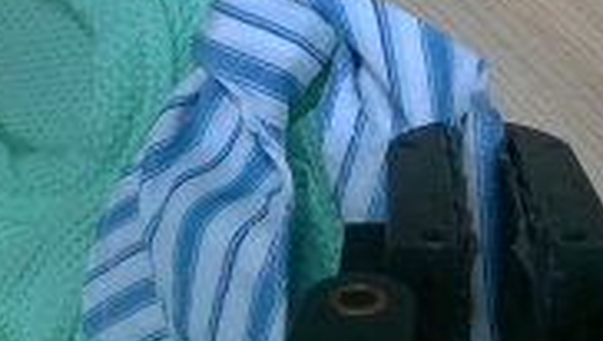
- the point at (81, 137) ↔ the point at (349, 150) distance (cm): 7.2
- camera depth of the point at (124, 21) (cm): 13.5
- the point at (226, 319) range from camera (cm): 10.0
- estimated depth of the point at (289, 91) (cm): 10.3
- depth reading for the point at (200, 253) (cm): 10.2
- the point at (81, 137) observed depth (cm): 15.1
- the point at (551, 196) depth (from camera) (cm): 7.8
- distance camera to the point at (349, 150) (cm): 9.9
